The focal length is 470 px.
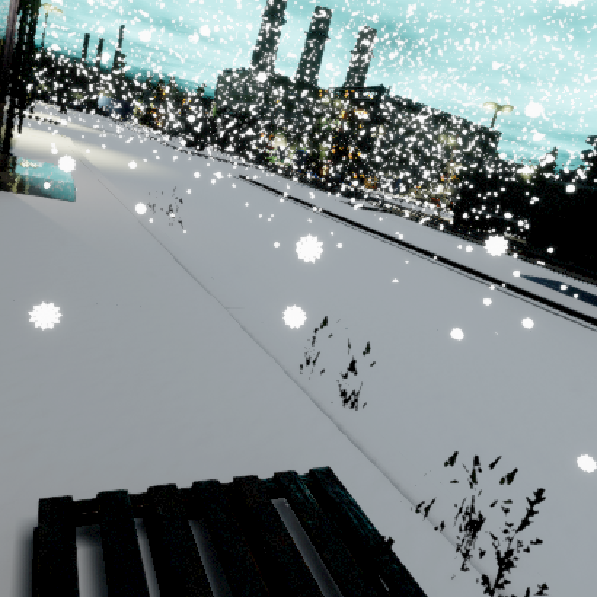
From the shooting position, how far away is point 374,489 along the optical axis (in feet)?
12.9

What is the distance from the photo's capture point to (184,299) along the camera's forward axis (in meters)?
6.59

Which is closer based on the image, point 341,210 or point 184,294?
point 184,294

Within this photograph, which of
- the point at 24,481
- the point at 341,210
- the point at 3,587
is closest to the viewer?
the point at 3,587

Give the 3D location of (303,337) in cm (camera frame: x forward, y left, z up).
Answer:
(724, -5, -53)

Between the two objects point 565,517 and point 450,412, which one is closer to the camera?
point 565,517

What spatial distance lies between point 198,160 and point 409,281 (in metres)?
31.0

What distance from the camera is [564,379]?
28.8 feet

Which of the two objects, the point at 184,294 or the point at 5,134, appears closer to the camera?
the point at 184,294

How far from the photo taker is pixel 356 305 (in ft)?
31.6

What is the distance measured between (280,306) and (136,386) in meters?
4.25

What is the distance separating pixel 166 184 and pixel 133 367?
16.7m

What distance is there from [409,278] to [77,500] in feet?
38.6

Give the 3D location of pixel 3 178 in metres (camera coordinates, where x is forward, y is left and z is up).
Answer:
(10.32, 7.04, 2.87)

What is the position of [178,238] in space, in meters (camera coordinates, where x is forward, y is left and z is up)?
(10.98, 2.93, 1.50)

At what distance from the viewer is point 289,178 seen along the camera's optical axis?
154ft

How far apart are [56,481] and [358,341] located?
17.4 feet

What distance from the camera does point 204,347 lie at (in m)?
5.38

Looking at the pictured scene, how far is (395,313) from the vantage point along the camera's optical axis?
980 cm

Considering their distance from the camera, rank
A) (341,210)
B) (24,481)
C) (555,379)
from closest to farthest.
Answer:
(24,481), (555,379), (341,210)

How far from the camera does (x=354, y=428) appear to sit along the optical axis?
4.59 metres

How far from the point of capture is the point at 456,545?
359 centimetres

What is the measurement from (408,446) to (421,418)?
74cm
